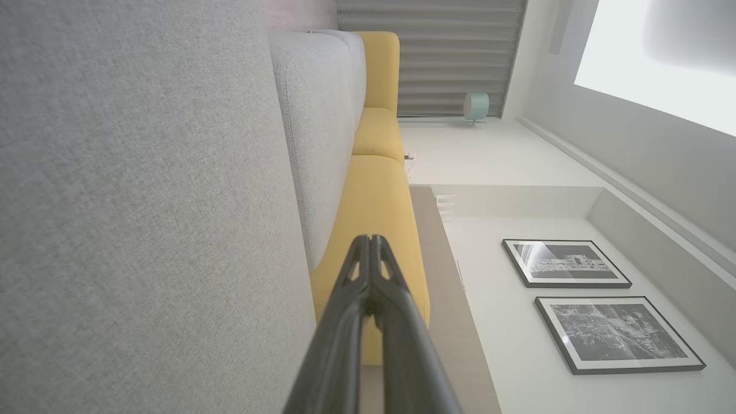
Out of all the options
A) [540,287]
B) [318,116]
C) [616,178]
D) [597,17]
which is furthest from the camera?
[597,17]

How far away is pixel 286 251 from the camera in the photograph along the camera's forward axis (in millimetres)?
363

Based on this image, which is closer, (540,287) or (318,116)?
(318,116)

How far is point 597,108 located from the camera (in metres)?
2.404

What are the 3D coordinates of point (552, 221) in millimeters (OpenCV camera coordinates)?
(1423, 19, 2139)

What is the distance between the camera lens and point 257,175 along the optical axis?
0.927 ft

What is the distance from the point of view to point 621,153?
7.047ft

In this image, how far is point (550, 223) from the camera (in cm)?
212.6

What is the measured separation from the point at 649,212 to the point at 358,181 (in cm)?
190.3

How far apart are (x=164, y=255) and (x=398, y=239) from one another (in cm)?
88.5

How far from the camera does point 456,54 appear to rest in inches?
130.09

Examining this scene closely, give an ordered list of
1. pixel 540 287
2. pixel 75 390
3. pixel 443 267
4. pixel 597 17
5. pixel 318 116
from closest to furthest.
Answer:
pixel 75 390 < pixel 318 116 < pixel 443 267 < pixel 540 287 < pixel 597 17

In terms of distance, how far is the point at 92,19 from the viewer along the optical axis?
4.53 inches

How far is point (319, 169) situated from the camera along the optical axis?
2.221ft

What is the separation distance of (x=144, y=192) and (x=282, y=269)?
21.6cm

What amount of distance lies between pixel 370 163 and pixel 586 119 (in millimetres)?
2296

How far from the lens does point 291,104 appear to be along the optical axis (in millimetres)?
532

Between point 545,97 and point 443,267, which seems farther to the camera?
point 545,97

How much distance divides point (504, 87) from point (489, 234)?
8.106 ft

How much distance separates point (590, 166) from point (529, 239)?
3.402 feet

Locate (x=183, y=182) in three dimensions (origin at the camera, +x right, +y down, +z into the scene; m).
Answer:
(-0.117, -0.023, 0.176)

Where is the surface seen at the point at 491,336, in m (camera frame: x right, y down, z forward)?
(0.591, 0.559, 1.328)

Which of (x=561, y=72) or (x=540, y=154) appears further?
(x=561, y=72)
